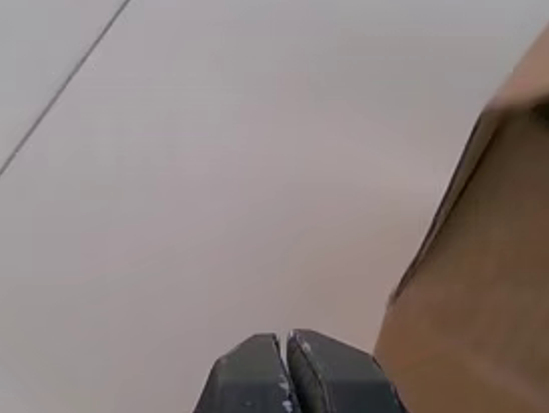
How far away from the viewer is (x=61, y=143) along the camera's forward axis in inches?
10.62

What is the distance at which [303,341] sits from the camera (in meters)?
0.088

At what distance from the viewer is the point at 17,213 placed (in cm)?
25.3

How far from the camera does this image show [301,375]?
8.0 cm
